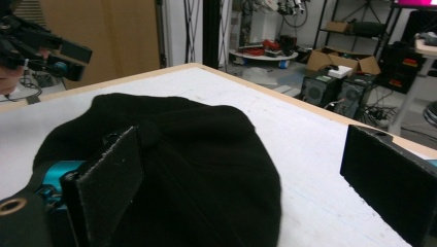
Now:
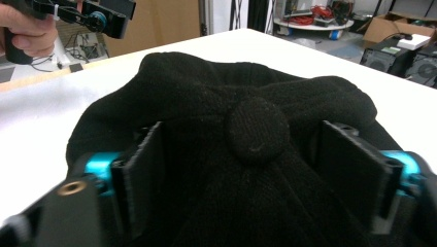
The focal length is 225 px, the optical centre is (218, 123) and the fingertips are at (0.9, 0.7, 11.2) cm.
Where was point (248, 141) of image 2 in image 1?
[139, 140]
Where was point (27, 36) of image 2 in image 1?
out of view
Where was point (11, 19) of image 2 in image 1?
out of view
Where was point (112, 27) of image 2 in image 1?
[72, 72]
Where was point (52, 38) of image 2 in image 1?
[16, 78]
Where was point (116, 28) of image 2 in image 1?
[76, 72]
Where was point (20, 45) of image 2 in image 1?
out of view
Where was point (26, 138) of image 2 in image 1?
out of view
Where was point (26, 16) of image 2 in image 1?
[0, 67]
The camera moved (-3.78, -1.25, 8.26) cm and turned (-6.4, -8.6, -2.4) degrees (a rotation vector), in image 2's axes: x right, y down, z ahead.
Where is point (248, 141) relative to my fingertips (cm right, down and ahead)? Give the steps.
Match in image 1: (139, 140)
Lens distortion: small
Corrected for the turn = (139, 140) rotated by (6.4, 8.6, 2.4) degrees = (175, 112)
Shift in x = 175 − 248 = -73 px
Pixels from centre = 175 − 218 = -43 px
Depth = (focal length × move right − pixels from centre × move ahead) ÷ shift = (225 × (-3.78) − (-43) × 8.26) ÷ (-73) = (-850.5 − (-355.18)) ÷ (-73) = -495.32 ÷ (-73) = 6.8 cm
Right of the camera = (x − centre x) × depth ÷ focal length = (248 − 218) × 6.8 ÷ 225 = 0.9 cm
Down from the camera = (y − centre y) × depth ÷ focal length = (141 − 123) × 6.8 ÷ 225 = 0.5 cm
From the fingertips = (right, down, depth) − fingertips = (0.9, 0.5, 6.8) − (0.9, 0.7, 11.2) = (0.0, -0.2, -4.4) cm
Between the fingers? maybe
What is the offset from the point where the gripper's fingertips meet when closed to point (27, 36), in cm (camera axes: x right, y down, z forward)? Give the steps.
Match in image 1: out of view, so can't triangulate
Depth by eye ≈ 23.0 cm
Right of the camera ≈ -19.8 cm
Down from the camera ≈ -9.0 cm
From the fingertips = (right, down, depth) − fingertips = (-19.8, -9.0, 23.0) − (0.9, 0.7, 11.2) = (-20.7, -9.7, 11.8) cm
Between the fingers? no
